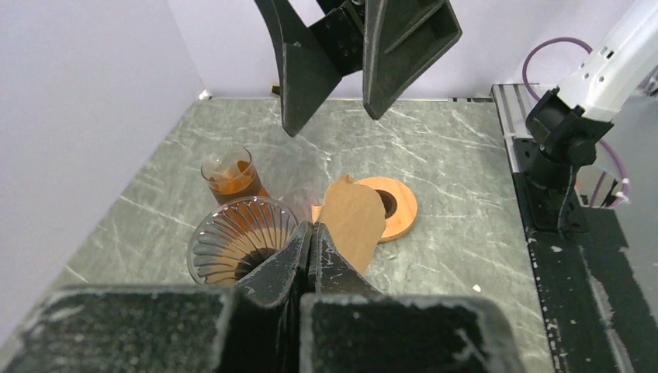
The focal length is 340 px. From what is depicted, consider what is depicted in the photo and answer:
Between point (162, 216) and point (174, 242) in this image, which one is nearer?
point (174, 242)

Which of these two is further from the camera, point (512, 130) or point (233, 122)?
point (233, 122)

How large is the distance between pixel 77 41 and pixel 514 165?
0.76 m

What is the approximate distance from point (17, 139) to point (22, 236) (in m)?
0.14

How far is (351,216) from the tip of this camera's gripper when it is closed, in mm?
32

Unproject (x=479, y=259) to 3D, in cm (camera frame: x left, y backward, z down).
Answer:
(-21.0, -46.3, 9.9)

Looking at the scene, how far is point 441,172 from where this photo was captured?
0.58 meters

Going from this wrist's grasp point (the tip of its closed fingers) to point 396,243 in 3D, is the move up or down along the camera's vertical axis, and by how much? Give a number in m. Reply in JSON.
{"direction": "down", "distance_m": 0.064}

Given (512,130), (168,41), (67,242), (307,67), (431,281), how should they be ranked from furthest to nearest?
(168,41), (512,130), (67,242), (431,281), (307,67)

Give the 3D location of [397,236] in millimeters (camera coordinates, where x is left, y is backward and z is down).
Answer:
(-101, -487, 70)

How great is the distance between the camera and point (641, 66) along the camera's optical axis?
365 millimetres

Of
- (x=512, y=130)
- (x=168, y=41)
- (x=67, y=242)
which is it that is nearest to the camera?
(x=67, y=242)

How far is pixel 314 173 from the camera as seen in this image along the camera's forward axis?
61.7cm

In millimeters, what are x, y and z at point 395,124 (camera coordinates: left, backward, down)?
(-137, -686, -131)

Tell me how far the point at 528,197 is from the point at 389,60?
0.43 metres

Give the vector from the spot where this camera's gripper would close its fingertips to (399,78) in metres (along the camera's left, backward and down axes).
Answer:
(-0.047, -0.043, -0.081)

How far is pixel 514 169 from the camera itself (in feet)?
1.85

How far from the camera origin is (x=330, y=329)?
0.03 m

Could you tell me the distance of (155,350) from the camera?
3.1 centimetres

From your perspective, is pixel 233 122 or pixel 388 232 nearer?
pixel 388 232

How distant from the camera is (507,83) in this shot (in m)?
0.73

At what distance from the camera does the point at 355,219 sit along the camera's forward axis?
0.592 ft

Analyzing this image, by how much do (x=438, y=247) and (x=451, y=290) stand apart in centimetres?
6.5

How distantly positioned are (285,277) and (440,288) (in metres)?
0.41

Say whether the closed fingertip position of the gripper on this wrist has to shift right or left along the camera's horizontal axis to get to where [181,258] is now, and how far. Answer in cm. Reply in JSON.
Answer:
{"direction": "left", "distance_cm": 22.4}

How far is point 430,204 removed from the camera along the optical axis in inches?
21.18

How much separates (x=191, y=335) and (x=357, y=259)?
16.2 cm
